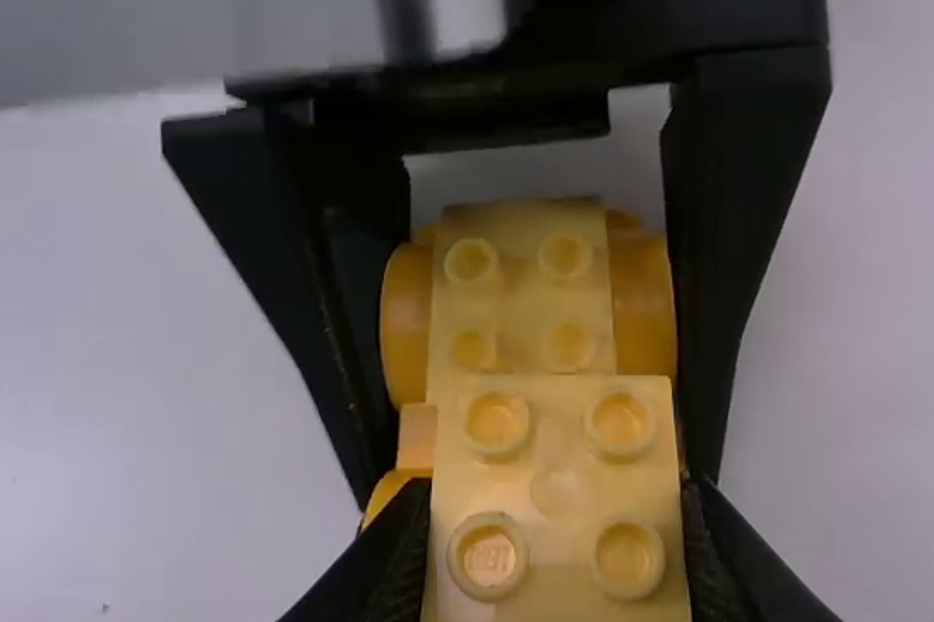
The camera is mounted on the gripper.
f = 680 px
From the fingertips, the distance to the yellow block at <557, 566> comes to 0.5 in.
